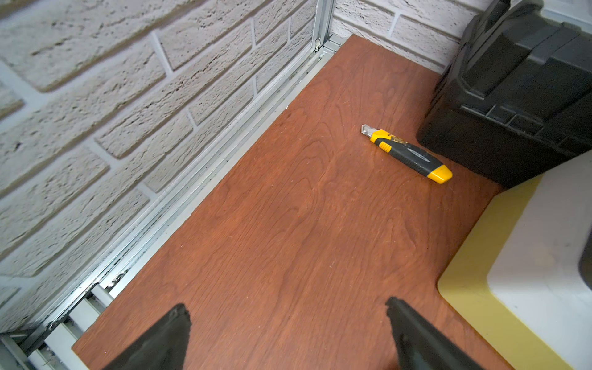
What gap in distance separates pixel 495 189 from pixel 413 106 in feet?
0.64

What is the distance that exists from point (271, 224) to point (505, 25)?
35.8 centimetres

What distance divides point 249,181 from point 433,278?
0.942 ft

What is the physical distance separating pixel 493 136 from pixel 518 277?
7.53 inches

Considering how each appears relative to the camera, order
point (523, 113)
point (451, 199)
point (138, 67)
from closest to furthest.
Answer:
point (138, 67), point (523, 113), point (451, 199)

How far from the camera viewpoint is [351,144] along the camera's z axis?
364 mm

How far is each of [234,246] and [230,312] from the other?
0.07 metres

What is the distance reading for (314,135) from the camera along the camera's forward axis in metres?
0.37

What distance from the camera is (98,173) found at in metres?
0.23

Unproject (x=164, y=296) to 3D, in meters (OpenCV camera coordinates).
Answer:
(-0.154, 0.120, 0.252)

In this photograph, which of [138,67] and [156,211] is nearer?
[138,67]

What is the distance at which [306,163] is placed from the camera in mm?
341

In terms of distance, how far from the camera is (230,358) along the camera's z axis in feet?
0.76

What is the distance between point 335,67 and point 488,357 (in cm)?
49.8

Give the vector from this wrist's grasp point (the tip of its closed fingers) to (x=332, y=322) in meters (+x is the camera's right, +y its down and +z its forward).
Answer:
(0.049, 0.099, 0.155)

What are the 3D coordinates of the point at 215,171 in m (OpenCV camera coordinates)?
(-0.126, -0.030, 0.347)

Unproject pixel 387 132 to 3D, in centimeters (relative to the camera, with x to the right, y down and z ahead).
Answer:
(16.7, -9.4, 36.1)

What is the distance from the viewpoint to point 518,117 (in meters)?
0.26

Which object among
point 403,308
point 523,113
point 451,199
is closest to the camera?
point 403,308

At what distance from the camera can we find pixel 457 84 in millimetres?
272

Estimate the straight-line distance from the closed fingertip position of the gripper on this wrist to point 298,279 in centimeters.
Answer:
18.2

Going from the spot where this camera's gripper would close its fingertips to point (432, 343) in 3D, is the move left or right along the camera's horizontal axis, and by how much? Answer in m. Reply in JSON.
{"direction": "right", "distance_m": 0.046}

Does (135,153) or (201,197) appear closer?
(135,153)

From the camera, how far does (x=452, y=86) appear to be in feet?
0.91

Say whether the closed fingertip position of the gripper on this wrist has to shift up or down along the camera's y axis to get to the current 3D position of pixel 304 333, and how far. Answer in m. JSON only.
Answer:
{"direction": "down", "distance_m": 0.107}

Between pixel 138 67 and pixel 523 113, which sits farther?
pixel 523 113

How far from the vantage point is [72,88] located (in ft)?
0.59
